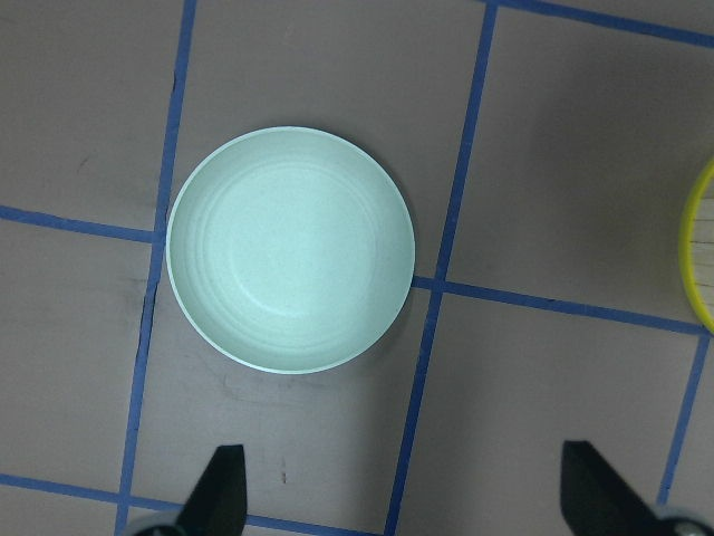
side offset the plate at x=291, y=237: Left: 0.071 m
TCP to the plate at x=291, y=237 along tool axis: 0.286 m
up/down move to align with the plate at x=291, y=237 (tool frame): Up: 0.055 m
